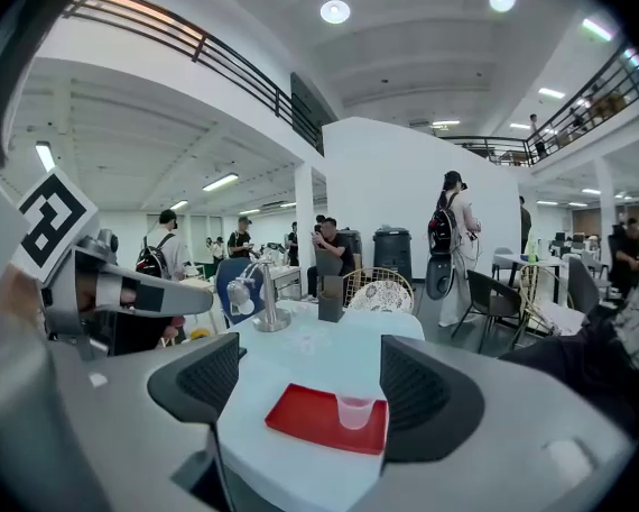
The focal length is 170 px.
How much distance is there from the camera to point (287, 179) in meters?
3.970

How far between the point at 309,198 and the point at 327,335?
2730 mm

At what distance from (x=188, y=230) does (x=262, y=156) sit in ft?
11.903

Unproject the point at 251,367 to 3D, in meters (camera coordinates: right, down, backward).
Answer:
(-0.170, 0.286, -0.367)

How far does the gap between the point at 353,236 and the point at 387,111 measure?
534.0cm

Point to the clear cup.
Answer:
(355, 411)

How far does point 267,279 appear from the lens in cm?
59.0

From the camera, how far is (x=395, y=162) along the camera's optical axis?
9.337ft

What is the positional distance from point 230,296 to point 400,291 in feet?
3.060

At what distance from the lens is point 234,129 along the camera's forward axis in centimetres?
164.3

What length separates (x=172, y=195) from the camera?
3.675 meters

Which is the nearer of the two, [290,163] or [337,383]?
[337,383]

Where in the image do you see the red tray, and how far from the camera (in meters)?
(302, 411), 0.245 meters

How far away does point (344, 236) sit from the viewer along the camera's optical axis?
7.321 feet

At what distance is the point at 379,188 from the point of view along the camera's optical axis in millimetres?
3030

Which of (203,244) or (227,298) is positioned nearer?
(227,298)

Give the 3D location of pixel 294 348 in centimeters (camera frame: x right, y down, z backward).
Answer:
(-7.1, 27.0, -45.4)

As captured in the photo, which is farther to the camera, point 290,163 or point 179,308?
point 290,163

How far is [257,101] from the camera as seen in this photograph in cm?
171.1
